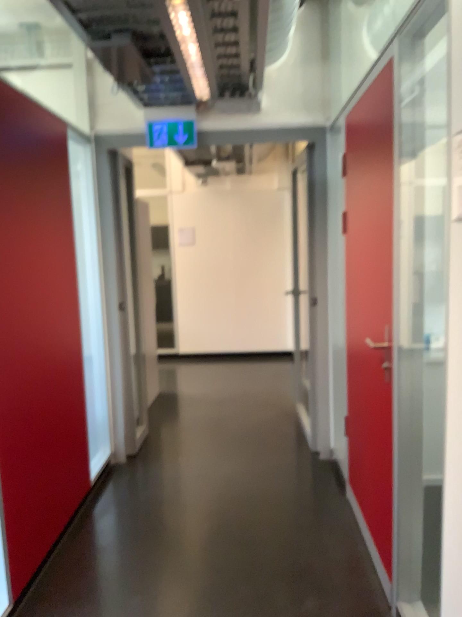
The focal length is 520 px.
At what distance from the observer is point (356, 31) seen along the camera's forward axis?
313 centimetres

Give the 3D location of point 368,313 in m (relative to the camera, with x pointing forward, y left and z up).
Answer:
(2.28, -0.60, -0.03)

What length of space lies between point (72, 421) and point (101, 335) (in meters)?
0.81

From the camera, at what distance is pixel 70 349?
2803 millimetres

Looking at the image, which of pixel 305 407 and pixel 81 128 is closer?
pixel 81 128

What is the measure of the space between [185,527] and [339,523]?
80 cm

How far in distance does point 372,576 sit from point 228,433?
6.23 ft

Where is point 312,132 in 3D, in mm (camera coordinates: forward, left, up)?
(3328, -518, 1113)

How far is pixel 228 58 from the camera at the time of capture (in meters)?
2.35

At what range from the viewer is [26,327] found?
2.25 m

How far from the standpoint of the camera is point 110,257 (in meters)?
3.58

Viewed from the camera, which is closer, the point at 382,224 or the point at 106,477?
the point at 382,224

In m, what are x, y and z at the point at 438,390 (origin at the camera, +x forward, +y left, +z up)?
(1.82, -0.72, -0.29)

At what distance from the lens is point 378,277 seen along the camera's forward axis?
2.13 meters

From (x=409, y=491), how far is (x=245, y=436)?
2127mm

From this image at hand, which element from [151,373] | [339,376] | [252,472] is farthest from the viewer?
[151,373]

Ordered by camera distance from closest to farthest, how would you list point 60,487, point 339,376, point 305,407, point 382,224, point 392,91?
point 392,91, point 382,224, point 60,487, point 339,376, point 305,407

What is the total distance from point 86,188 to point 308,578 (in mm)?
2489

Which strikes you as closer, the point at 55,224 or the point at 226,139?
the point at 55,224

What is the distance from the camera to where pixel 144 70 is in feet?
7.96

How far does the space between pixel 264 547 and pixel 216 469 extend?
3.02 ft

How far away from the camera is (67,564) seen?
2.41m

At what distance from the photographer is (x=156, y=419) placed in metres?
4.40
